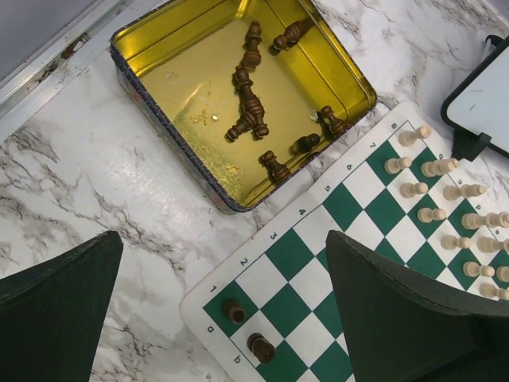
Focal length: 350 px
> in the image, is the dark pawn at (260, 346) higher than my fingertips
No.
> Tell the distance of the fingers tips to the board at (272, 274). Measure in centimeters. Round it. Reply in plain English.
roughly 19 cm
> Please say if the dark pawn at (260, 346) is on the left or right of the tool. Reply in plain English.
Pretty sure it's right.
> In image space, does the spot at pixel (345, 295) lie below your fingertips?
Yes.
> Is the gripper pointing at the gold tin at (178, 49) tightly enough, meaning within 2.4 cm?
no
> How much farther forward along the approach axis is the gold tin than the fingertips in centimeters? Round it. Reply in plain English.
Something like 23 cm.
